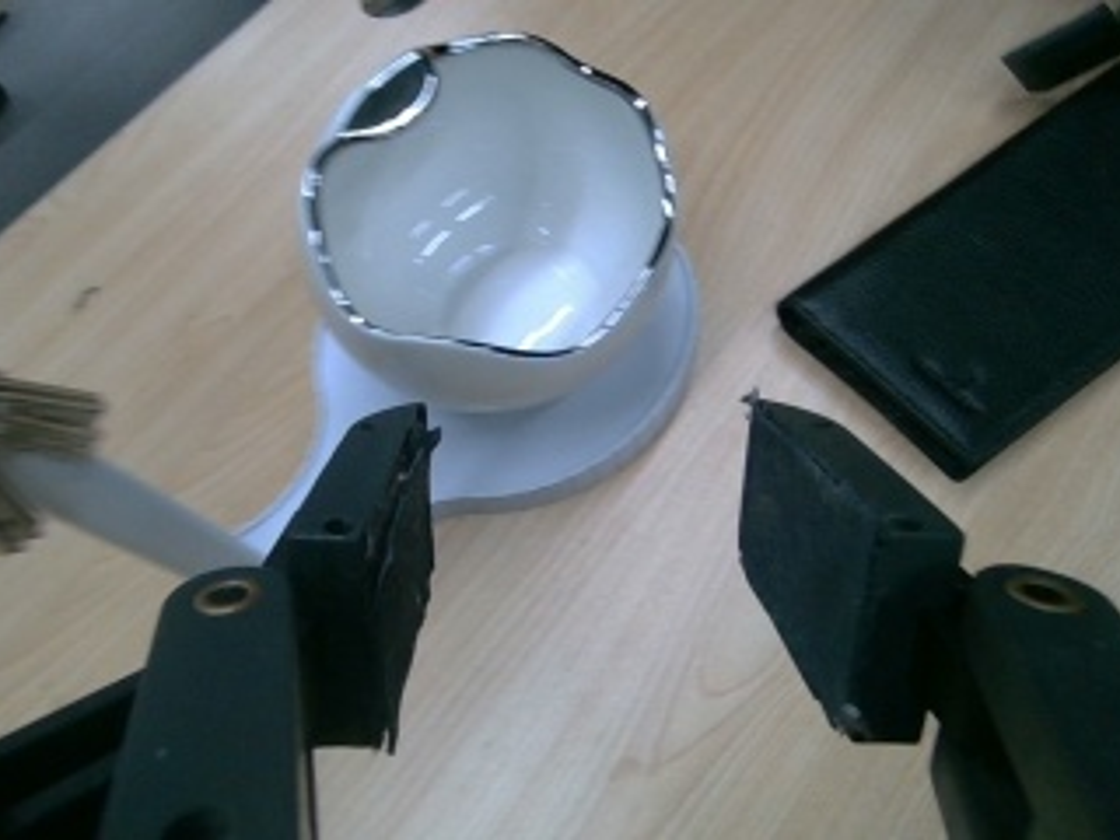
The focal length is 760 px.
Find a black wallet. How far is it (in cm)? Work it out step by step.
Position in the image: (1013, 285)
Edge pixels: (975, 166), (1119, 355)
Apparent span = sqrt((1119 - 975)^2 + (355 - 166)^2) = 238 px
True span: about 9.4 cm
Depth = focal length * true span / apparent span = 760 * 9.4 / 238 = 30.0 cm
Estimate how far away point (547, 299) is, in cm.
32.6
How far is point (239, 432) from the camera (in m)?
0.345
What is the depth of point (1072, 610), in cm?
6.4
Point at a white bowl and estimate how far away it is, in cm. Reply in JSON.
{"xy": [488, 190], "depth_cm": 32.0}
